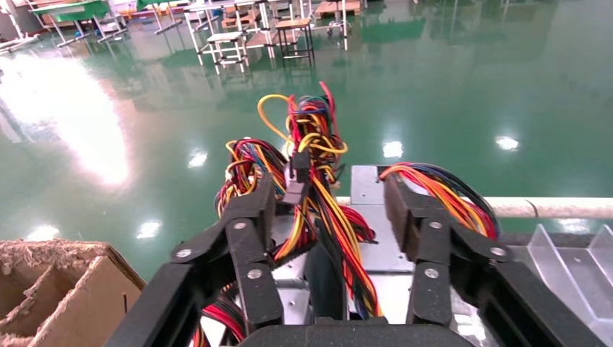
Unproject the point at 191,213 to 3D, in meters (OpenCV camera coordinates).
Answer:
(-0.714, 0.227, 1.926)

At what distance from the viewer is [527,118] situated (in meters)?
2.446

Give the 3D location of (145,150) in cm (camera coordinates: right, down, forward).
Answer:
(-135.7, -22.1, 261.4)

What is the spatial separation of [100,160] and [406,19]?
494.4 centimetres

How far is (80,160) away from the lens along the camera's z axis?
2565 mm

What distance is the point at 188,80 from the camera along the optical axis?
388.2cm

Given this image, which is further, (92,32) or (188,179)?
(92,32)

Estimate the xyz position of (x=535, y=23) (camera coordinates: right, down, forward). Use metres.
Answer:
(3.076, -2.078, 4.235)

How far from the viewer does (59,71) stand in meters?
4.772

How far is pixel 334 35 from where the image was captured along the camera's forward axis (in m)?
4.947

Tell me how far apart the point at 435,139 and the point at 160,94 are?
3.010 meters

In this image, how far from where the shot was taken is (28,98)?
12.769 ft

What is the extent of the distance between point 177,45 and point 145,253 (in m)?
4.802

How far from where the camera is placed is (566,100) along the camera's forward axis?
2614 millimetres

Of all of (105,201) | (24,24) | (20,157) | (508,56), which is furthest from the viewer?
(24,24)

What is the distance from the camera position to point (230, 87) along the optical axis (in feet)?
11.756

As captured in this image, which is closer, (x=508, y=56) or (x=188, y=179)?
(x=188, y=179)

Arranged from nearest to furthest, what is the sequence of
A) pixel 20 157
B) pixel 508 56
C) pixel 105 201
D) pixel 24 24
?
pixel 105 201, pixel 20 157, pixel 508 56, pixel 24 24

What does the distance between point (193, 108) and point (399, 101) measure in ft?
6.662

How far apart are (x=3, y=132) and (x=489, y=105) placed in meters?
4.636

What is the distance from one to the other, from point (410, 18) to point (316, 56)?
218.7 cm

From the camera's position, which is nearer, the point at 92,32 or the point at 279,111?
the point at 279,111

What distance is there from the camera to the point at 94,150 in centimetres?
267.8
